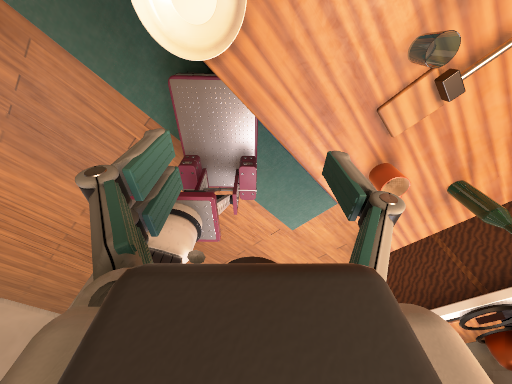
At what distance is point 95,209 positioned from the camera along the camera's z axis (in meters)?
0.07

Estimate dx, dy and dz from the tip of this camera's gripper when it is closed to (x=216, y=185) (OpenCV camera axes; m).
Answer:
(-0.315, -0.037, 1.491)

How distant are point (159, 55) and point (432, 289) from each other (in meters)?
2.66

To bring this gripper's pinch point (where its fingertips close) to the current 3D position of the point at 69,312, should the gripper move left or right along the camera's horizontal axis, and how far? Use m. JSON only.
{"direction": "left", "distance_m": 0.033}

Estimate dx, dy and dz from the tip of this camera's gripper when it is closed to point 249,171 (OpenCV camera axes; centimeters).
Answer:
(-4.1, -12.3, 122.7)

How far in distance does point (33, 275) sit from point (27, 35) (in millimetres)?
3234

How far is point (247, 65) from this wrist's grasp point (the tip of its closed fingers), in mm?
508

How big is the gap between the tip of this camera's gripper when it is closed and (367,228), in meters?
0.08

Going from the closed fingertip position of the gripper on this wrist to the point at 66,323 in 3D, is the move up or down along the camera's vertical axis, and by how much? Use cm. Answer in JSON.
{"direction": "down", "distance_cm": 4.0}

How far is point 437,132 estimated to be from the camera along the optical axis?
0.64 m

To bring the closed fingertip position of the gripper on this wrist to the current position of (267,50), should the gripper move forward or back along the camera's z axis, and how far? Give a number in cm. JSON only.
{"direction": "forward", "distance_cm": 37.7}

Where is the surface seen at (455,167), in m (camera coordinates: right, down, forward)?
(0.708, -0.087, 0.715)

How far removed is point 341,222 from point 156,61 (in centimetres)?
217.8

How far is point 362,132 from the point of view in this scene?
25.12 inches

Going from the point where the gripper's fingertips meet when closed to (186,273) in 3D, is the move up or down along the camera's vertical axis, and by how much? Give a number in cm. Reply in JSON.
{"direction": "down", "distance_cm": 2.5}

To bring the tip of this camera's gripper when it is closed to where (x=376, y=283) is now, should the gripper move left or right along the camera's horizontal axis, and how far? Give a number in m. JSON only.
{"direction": "right", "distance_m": 0.016}

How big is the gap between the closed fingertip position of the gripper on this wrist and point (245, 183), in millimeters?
1290

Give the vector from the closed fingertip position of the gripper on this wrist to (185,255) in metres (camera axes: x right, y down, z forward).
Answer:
(-0.195, 0.194, 0.435)

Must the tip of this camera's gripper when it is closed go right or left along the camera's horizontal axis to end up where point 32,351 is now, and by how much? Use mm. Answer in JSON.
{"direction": "left", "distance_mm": 34}

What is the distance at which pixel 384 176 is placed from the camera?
65.6cm
